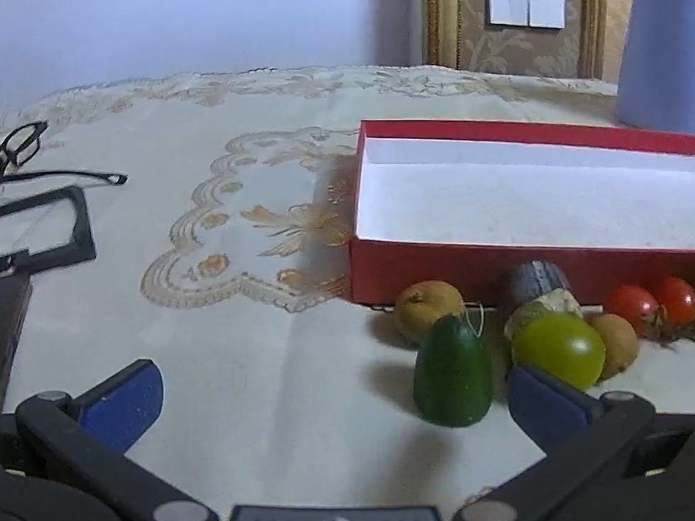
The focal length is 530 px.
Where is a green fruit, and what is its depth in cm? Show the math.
Position in the image: (454, 362)
Endpoints: (414, 370), (491, 370)
Apparent size = 491 - 414 = 77 px
True size ≈ 2.7 cm
Distance from the camera = focal length · true size / apparent size = 530 · 2.7 / 77 = 18.6 cm
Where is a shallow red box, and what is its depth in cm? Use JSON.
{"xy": [458, 202], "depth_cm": 33.5}
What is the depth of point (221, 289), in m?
0.259
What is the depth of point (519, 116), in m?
0.521
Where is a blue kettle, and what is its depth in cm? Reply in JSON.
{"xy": [681, 78], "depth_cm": 44.1}
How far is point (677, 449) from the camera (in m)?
0.077
